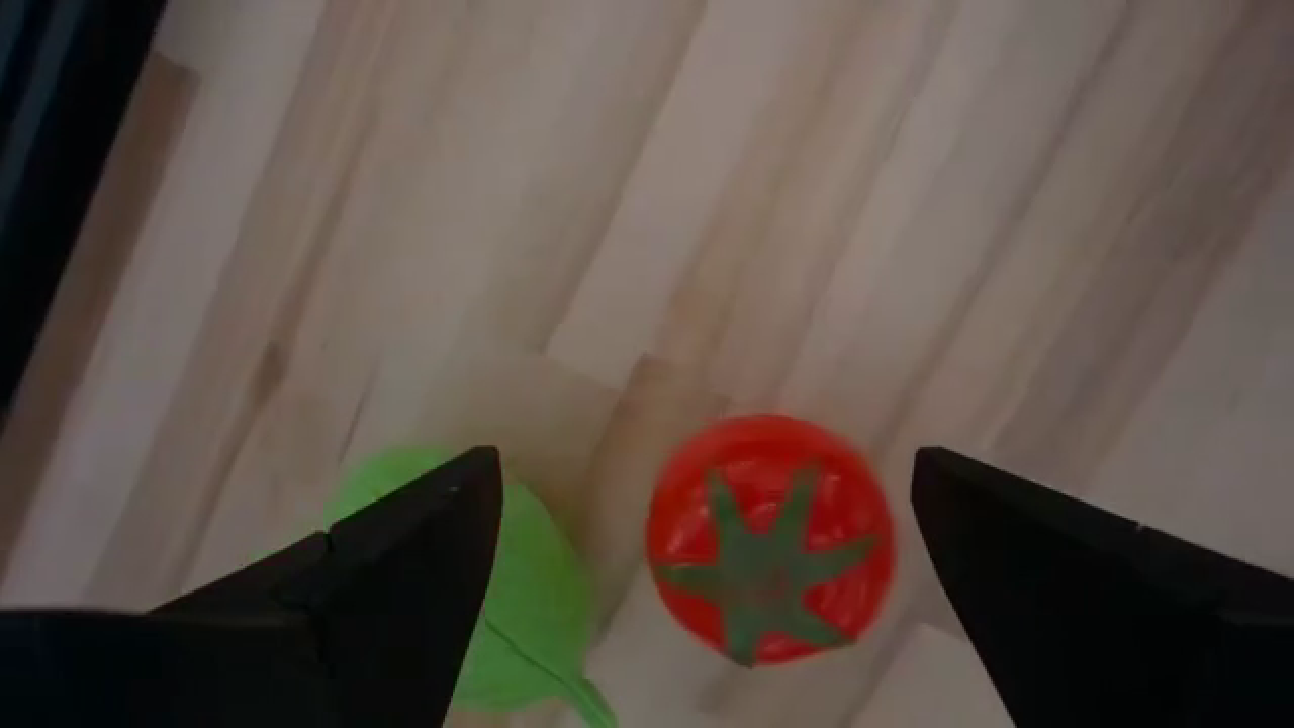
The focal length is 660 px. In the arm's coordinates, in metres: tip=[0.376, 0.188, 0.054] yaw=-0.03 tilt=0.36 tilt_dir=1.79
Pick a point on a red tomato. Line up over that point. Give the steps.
Red tomato: at (771, 536)
Where the gripper would land: (711, 465)
Error right in the image ≈ 0.011 m
Error up in the image ≈ -0.013 m
Image right, in the arm's axes = (cos(yaw), sin(yaw)) = (cos(-0.03), sin(-0.03)) = (1.000, -0.030)
Image up, in the arm's axes = (-sin(yaw), cos(yaw)) = (0.030, 1.000)
Move = error right · image right + error up · image up = 0.011 · (1.000, -0.030) + (-0.013) · (0.030, 1.000) = (0.011, -0.013) m
New position = tip + move = (0.376, 0.188) + (0.011, -0.013) = (0.387, 0.175) m
Distance to move = √(0.011² + (-0.013)²) = 0.017 m
Already lined up (within 0.02 m)? 0.017 < 0.02, so yes
